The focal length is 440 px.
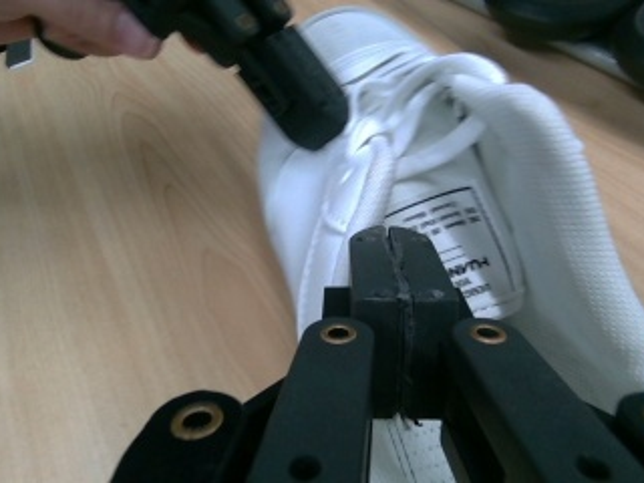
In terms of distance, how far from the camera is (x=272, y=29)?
0.159m

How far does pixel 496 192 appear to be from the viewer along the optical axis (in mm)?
128

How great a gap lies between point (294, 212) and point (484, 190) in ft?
0.220

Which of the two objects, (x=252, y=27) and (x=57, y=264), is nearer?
(x=252, y=27)

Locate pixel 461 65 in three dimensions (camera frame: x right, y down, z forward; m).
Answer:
(0.042, -0.052, 0.127)

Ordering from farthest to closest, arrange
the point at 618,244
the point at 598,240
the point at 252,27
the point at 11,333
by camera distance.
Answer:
1. the point at 11,333
2. the point at 618,244
3. the point at 252,27
4. the point at 598,240

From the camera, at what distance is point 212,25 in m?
0.142

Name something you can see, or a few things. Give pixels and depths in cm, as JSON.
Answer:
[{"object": "sneaker", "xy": [540, 190], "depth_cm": 10.7}]

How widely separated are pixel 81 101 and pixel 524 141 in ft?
1.082

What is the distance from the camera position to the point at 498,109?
0.355 feet

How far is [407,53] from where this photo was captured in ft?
0.543

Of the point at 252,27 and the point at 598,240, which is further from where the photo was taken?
the point at 252,27

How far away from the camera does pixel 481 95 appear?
11.4 cm

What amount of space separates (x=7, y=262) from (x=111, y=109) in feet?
0.418

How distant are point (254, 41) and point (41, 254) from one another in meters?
0.183

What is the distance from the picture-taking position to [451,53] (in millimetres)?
286

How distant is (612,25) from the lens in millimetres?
232

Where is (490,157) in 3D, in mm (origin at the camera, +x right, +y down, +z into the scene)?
(50, -25, 128)
